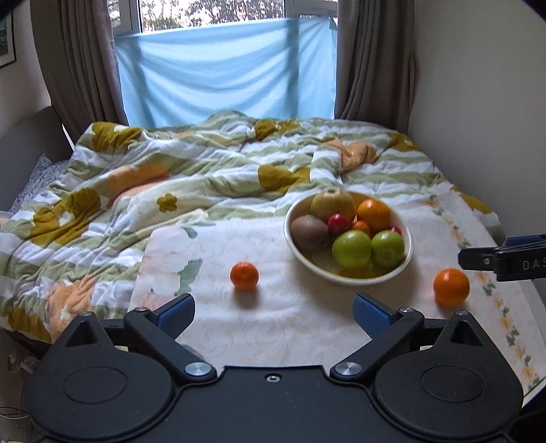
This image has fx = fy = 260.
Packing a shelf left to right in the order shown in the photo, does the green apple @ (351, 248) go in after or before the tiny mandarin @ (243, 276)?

After.

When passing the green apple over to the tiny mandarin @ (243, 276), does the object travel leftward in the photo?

Yes.

